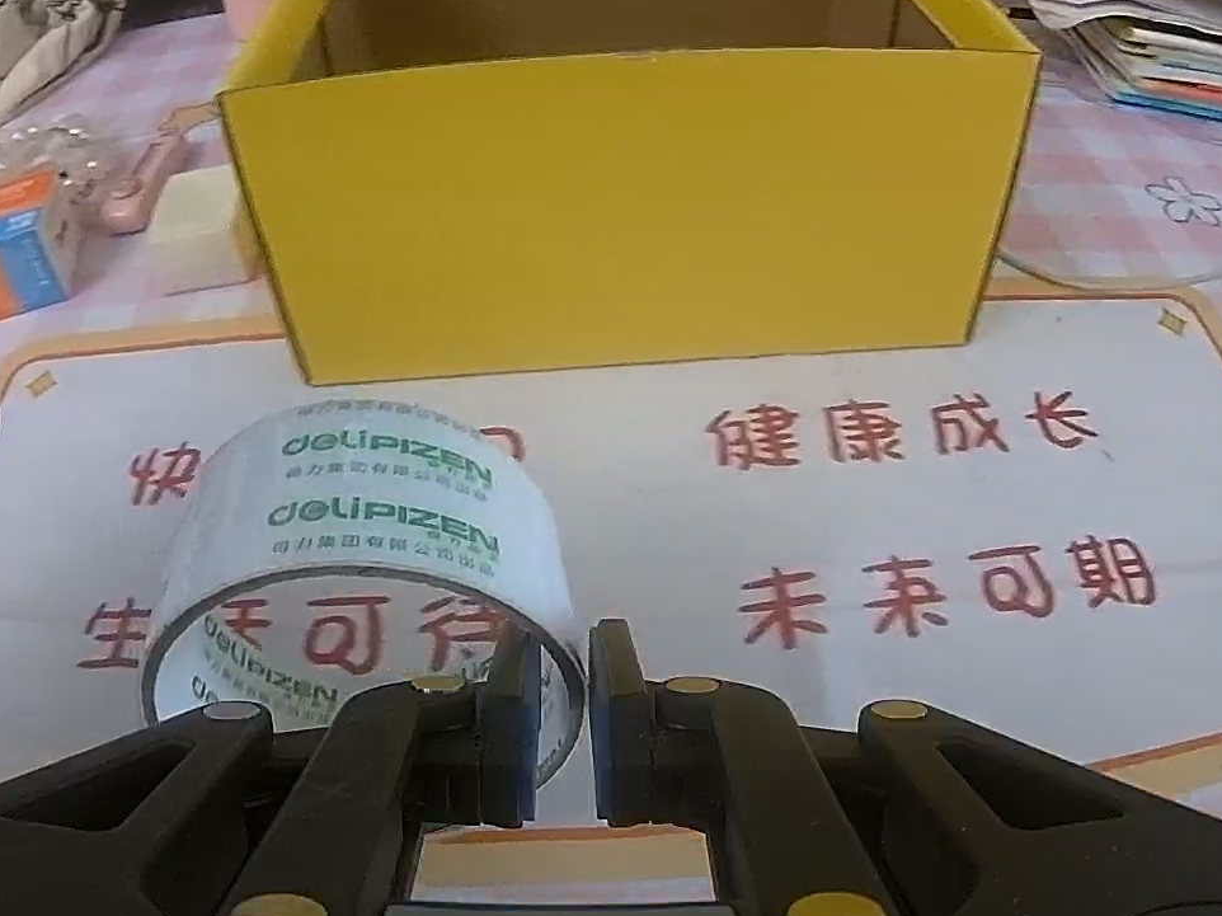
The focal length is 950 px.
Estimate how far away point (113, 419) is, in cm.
32.8
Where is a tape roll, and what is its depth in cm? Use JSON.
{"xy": [357, 543], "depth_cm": 11.9}
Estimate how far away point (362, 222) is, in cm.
27.9
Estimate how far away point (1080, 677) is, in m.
0.235
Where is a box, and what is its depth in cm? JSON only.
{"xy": [696, 112], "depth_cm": 25.5}
